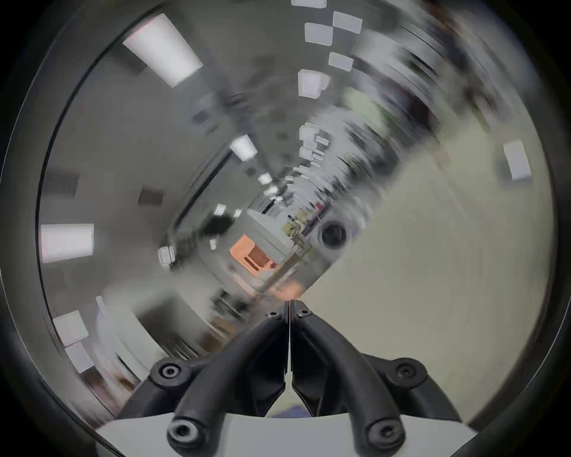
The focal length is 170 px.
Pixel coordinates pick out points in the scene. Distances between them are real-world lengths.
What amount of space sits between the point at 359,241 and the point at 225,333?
559.0 cm

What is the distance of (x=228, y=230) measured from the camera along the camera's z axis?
289.31 inches

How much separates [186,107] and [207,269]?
20.697 ft

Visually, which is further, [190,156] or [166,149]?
[190,156]

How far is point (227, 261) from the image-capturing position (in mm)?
7136

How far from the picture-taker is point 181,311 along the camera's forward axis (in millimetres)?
4590

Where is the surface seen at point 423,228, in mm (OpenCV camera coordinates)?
(537, 0, 513)

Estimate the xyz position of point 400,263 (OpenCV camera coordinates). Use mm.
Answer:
(427, 130, 525)

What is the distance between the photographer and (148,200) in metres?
4.591

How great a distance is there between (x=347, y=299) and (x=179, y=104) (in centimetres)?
550.5

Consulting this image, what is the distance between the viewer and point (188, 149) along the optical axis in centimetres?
476.3

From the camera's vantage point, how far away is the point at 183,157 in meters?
4.792

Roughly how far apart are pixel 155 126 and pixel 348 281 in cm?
532.5

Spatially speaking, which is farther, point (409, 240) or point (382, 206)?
point (382, 206)

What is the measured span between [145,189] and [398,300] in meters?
6.421

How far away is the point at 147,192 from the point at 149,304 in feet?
11.843

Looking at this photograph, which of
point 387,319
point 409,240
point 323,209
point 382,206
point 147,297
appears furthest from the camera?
point 147,297

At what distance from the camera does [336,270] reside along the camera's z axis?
3.369 feet

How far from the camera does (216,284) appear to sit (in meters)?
6.536

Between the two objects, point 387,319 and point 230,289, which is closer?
point 387,319

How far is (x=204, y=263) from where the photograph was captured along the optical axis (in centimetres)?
671.8

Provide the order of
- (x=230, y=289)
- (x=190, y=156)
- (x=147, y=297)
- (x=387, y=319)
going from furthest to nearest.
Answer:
(x=230, y=289), (x=190, y=156), (x=147, y=297), (x=387, y=319)

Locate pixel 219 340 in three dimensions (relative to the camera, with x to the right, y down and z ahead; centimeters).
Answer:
(-211.9, 354.9, 433.9)
